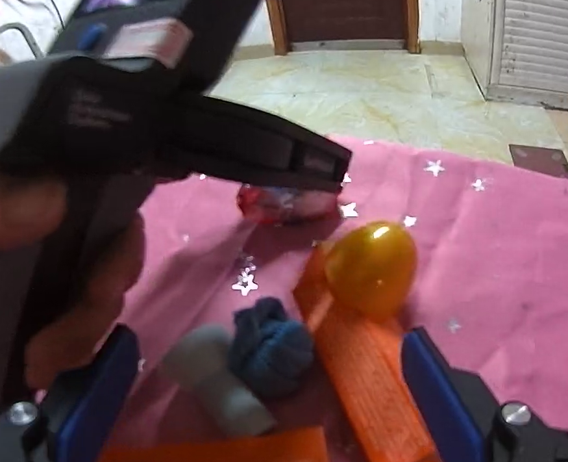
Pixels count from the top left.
What's the front-to-back distance from the point at x=31, y=167 to the point at x=470, y=243, relative to the camera in cm?

12.2 centimeters

Which lies at a shorter distance from the camera: the point at x=552, y=49 or the point at x=196, y=152?

the point at x=196, y=152

What's the camera depth reading for the yellow egg-shaped shell at x=373, y=269 in cm?

16.1 centimeters

Taking 36 centimeters as the threshold, is the wadded blue scrap at x=272, y=347 beyond it from the camera? Reply YES or NO.

NO

i need the depth for the point at x=483, y=355
Give it in cm.

15.6 centimeters

In this picture, how far from the camera is the point at x=561, y=397 in cm?

13.2 centimeters

please estimate depth for the point at x=437, y=137
Give it in cm.

153.4 centimeters

